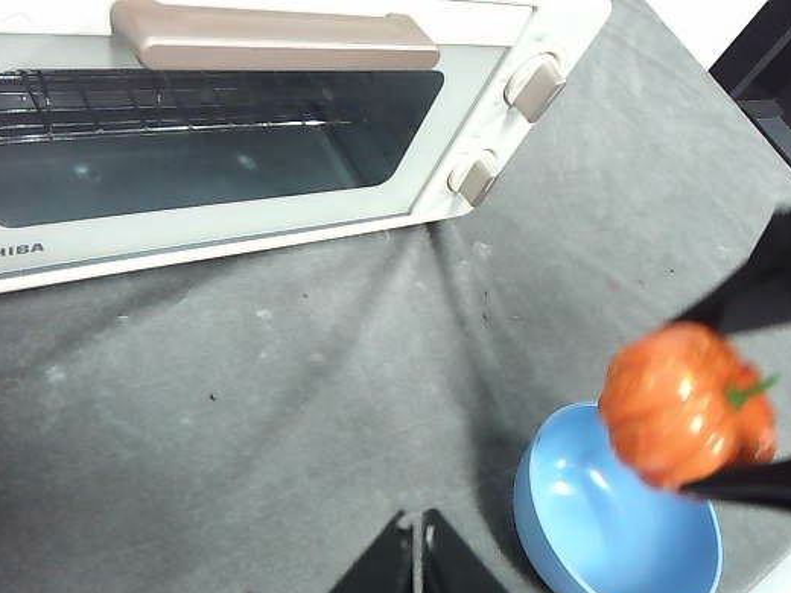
Of the wide blue bowl at (x=628, y=551) and the orange pumpkin at (x=686, y=411), the more remote from the camera is the wide blue bowl.
A string stretched from the wide blue bowl at (x=628, y=551) to the orange pumpkin at (x=686, y=411) would measure 18.9 centimeters.
Edge to edge, the orange pumpkin at (x=686, y=411) spans 7.1 centimeters.
